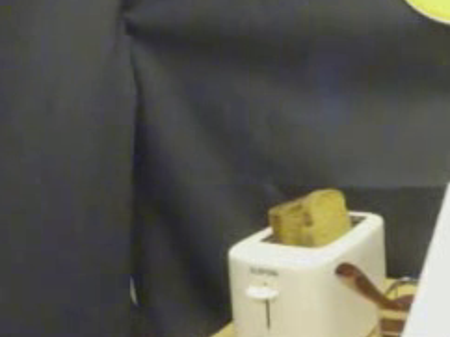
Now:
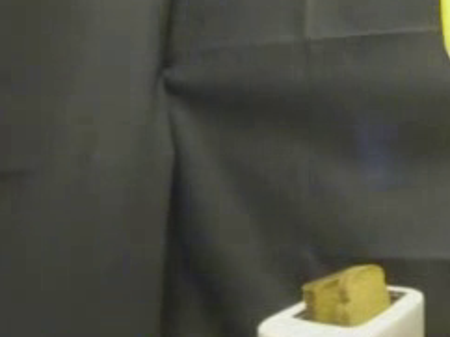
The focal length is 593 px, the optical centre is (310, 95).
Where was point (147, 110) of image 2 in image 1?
[110, 51]
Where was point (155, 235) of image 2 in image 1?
[122, 175]
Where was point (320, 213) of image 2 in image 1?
[280, 145]
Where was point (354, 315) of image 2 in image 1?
[318, 237]
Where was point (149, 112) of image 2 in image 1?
[112, 53]
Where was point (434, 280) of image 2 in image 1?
[391, 205]
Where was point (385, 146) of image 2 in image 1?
[340, 80]
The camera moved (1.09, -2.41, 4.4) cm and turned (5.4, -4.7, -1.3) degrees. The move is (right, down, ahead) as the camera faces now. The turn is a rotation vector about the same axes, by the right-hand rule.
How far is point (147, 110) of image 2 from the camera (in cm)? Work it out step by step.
Same point in image 1: (110, 51)
Lens distortion: too large to triangulate
Estimated depth ≈ 102.3 cm
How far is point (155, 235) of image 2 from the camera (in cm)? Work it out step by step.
Same point in image 1: (122, 175)
Lens distortion: too large to triangulate
Estimated depth ≈ 99.3 cm
